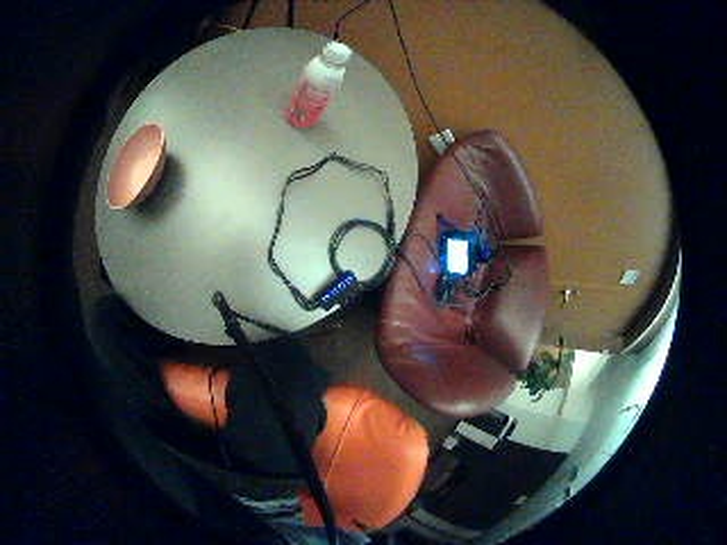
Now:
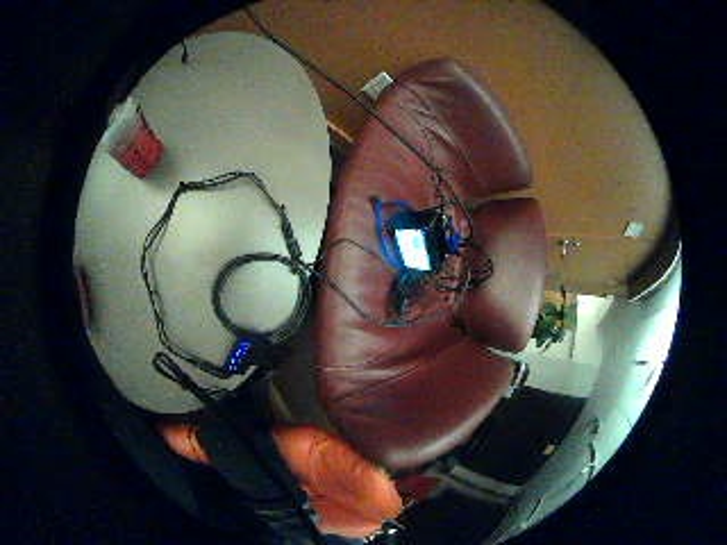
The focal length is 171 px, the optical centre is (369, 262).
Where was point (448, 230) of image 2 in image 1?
[483, 244]
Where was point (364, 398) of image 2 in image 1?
[413, 350]
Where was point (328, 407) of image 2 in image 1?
[383, 353]
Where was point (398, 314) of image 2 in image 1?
[440, 300]
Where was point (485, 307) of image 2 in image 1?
[495, 325]
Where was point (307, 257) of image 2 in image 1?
[396, 238]
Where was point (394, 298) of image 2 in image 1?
[438, 288]
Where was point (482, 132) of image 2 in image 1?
[511, 188]
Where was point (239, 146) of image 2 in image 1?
[372, 150]
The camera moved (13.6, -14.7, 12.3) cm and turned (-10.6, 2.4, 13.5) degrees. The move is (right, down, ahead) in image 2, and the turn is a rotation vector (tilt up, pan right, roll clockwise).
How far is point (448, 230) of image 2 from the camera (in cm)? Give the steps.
Same point in image 1: (483, 244)
Lens distortion: too large to triangulate
Estimated depth ≈ 31.8 cm
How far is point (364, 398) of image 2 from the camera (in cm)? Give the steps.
Same point in image 1: (413, 350)
Lens distortion: too large to triangulate
Estimated depth ≈ 25.9 cm
